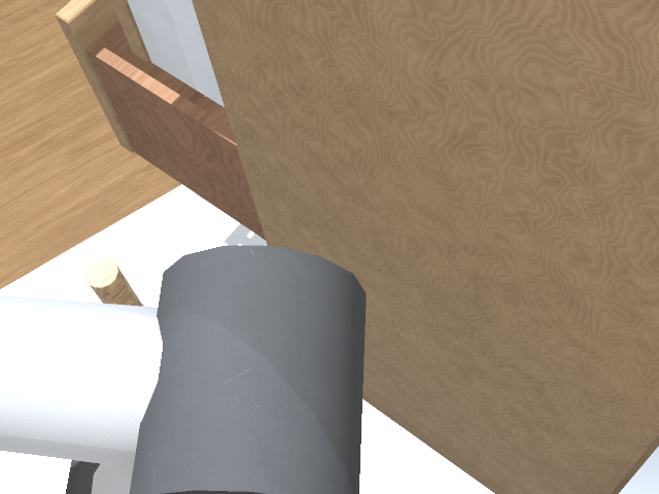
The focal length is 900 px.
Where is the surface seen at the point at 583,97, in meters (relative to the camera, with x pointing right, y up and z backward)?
(0.073, 0.043, -0.258)

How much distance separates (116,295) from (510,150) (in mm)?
466

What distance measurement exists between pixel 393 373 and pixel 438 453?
0.385 feet

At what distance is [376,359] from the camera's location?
0.60 metres

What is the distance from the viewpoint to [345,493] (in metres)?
0.33

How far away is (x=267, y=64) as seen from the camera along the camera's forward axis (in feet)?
1.23

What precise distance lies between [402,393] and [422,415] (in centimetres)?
2.3

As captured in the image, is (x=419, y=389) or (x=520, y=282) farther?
(x=419, y=389)

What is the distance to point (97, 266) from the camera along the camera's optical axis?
697mm

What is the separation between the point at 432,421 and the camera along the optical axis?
621mm

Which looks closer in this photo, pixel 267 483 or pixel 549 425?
pixel 267 483

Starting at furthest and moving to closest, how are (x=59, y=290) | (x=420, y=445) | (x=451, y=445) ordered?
(x=59, y=290) > (x=420, y=445) > (x=451, y=445)

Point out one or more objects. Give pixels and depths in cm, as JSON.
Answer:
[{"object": "cylinder", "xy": [110, 283], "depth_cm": 68.9}]

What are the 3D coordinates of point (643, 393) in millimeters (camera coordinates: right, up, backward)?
(132, -62, -377)

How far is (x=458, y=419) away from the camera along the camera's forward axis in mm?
578

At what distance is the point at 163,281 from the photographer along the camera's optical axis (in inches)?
14.54

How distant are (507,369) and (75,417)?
0.22 meters

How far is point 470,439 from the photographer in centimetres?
59.6
